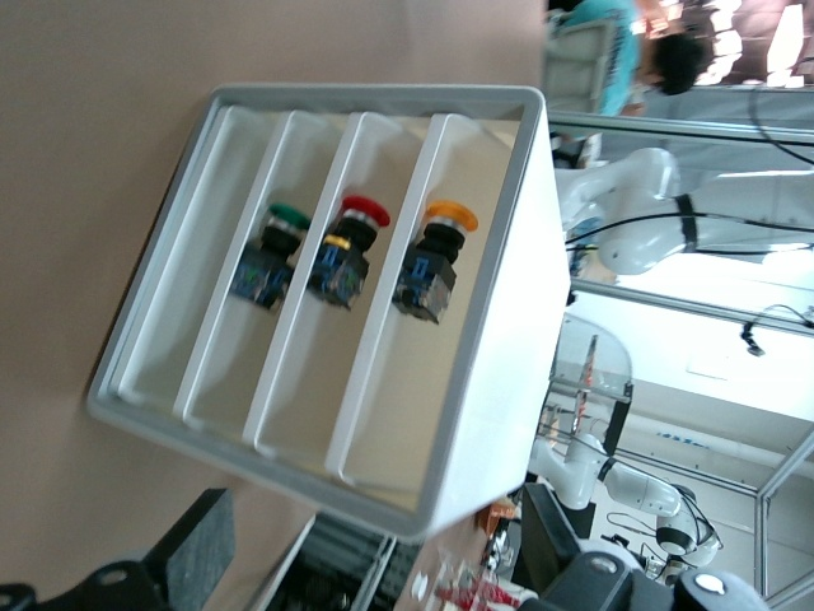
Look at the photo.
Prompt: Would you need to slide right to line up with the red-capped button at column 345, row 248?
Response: No.

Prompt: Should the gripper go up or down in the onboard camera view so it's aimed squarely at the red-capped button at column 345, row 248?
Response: Go up to aim at the red-capped button at column 345, row 248.

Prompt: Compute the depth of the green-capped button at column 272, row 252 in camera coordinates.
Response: Depth: 37.7 centimetres.

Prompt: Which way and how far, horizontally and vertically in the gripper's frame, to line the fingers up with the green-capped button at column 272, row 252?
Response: The in-plane displacement from the gripper axis to the green-capped button at column 272, row 252 amounts to 9.6 centimetres left and 8.8 centimetres up.

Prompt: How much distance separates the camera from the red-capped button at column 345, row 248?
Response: Close to 34.4 centimetres.

